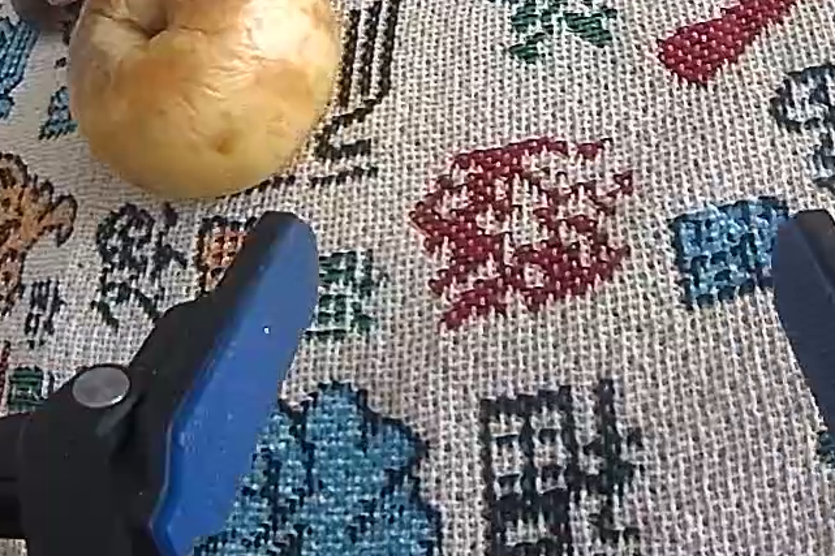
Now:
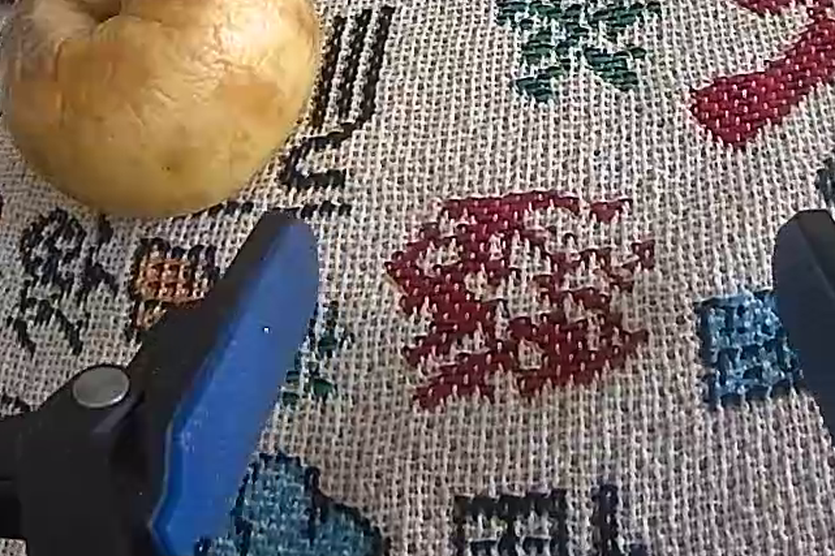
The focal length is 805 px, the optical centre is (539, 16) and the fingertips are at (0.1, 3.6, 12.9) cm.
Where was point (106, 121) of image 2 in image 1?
[167, 115]
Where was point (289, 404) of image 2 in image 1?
[339, 339]
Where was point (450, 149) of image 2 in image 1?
[456, 111]
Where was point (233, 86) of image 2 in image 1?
[268, 76]
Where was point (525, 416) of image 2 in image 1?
[533, 326]
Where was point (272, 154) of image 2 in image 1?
[308, 132]
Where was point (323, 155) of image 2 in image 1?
[351, 129]
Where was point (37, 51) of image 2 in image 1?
[102, 68]
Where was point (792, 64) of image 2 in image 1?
[745, 9]
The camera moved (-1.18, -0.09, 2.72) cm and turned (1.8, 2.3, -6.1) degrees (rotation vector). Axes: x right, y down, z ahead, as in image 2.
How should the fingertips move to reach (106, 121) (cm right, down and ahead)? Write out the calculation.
In image 1: (167, 115)
Lens distortion: too large to triangulate
Depth by eye: about 12.2 cm
Right of the camera: about -7.4 cm
Down from the camera: about 1.8 cm
Offset = (right, down, depth) - fingertips = (-7.4, 1.8, 12.2) - (0.1, 3.6, 12.9) = (-7.5, -1.8, -0.7) cm
Between the fingers? no
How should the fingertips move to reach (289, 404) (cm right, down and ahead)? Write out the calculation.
In image 1: (339, 339)
Lens distortion: too large to triangulate
Depth by eye: about 12.7 cm
Right of the camera: about -4.5 cm
Down from the camera: about 7.0 cm
Offset = (right, down, depth) - fingertips = (-4.5, 7.0, 12.7) - (0.1, 3.6, 12.9) = (-4.6, 3.4, -0.2) cm
Between the fingers? no
